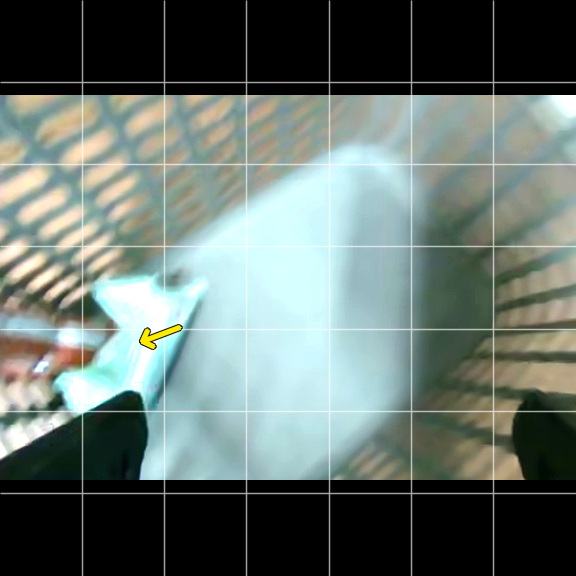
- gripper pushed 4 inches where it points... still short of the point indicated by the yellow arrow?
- Yes
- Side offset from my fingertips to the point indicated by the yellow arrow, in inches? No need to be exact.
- Left: 5 inches
